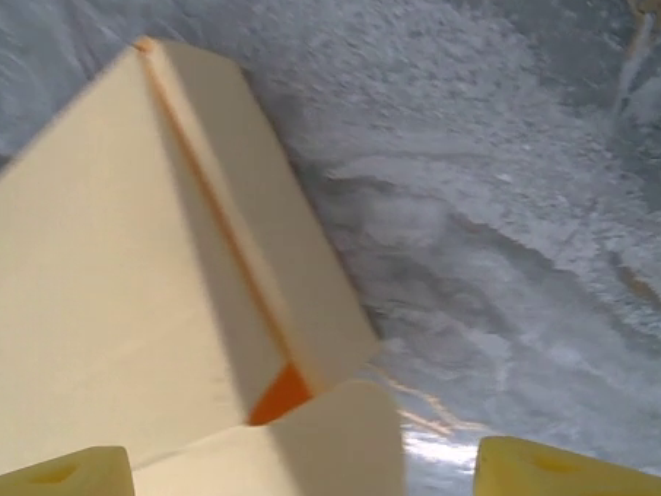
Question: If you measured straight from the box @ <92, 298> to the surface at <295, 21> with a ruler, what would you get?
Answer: The distance of the box @ <92, 298> from the surface at <295, 21> is about 0.100 m.

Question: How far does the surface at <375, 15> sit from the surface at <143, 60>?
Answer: The Euclidean distance from the surface at <143, 60> to the surface at <375, 15> measures 0.065 m.

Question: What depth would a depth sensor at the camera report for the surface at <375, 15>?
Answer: Seen from the camera, the surface at <375, 15> lies at a depth of 0.161 m.

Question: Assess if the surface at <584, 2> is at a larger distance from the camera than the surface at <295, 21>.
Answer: No.

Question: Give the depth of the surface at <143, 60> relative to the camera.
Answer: The z-distance from the camera to the surface at <143, 60> is 0.145 m.

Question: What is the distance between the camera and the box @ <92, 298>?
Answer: The range from the camera to the box @ <92, 298> is 0.147 m.

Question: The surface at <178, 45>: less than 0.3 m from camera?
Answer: Yes.

